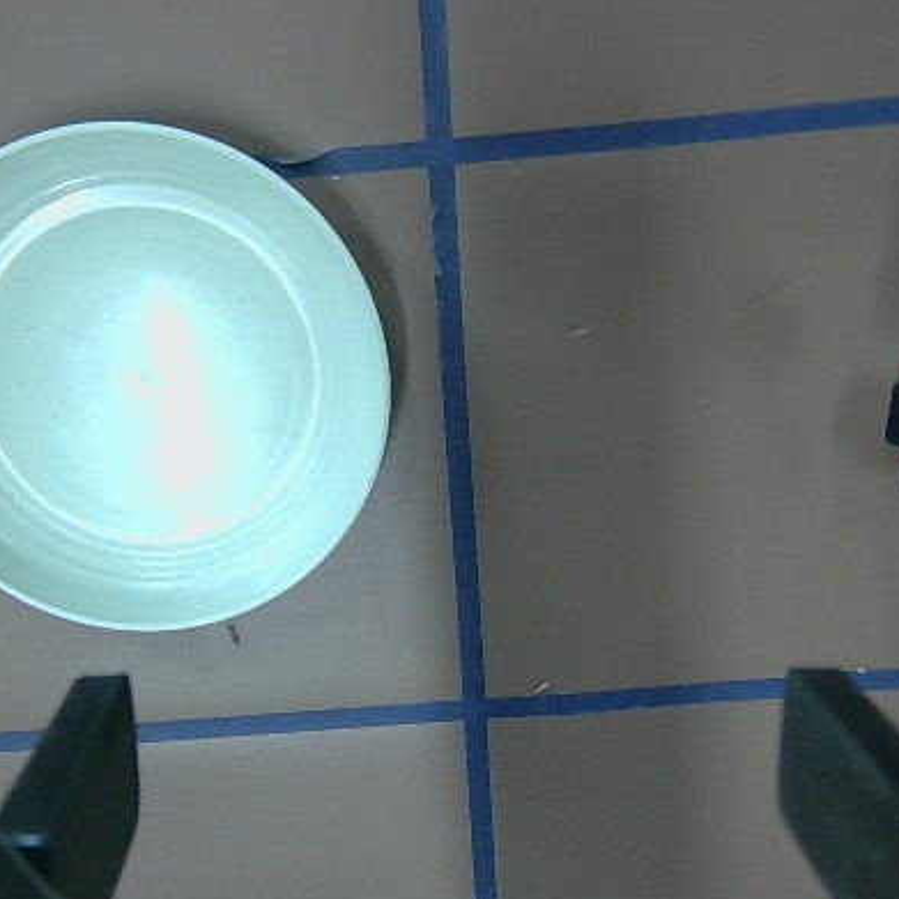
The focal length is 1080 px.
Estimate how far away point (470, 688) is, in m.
0.466
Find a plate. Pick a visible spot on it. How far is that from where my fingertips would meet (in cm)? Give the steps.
Where the fingertips would meet: at (456, 695), depth ≈ 15.9 cm
Plate: at (134, 385), depth ≈ 42.7 cm
Forward = object depth - fingertip depth = 42.7 - 15.9 = 26.8 cm
Right of the fingertips ≈ -10.9 cm
Down from the fingertips ≈ -5.8 cm
Distance = √(forward² + right² + down²) = √(26.8² + (-10.9)² + (-5.8)²) = 29.5 cm
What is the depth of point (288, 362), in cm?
42.3
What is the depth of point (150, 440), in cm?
43.2
